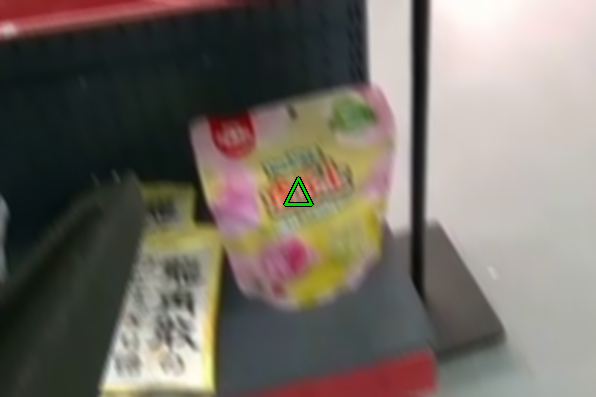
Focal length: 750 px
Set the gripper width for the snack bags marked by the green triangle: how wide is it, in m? Around 0.162 m
